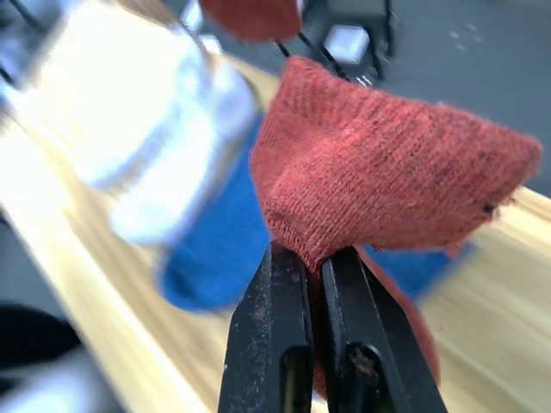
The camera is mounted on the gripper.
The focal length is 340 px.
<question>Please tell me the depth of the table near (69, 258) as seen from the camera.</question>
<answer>about 32.1cm</answer>
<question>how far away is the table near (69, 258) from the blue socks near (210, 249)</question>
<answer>about 16.9cm</answer>
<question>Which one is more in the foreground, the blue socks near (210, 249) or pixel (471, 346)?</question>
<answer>pixel (471, 346)</answer>
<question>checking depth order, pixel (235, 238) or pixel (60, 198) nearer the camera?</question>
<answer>pixel (235, 238)</answer>
